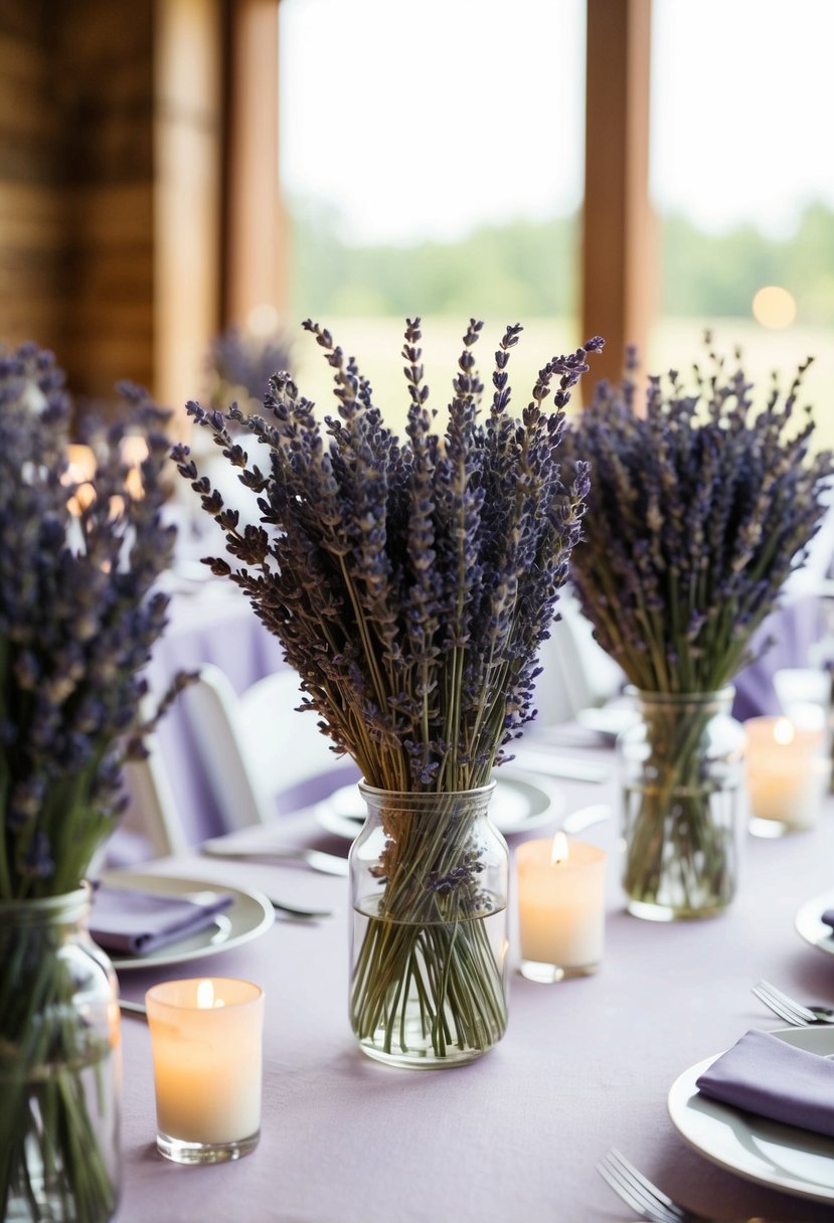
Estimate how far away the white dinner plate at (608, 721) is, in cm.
201.4
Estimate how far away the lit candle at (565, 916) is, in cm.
113.5
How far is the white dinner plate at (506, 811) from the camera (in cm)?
155.9
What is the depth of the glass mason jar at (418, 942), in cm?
95.2
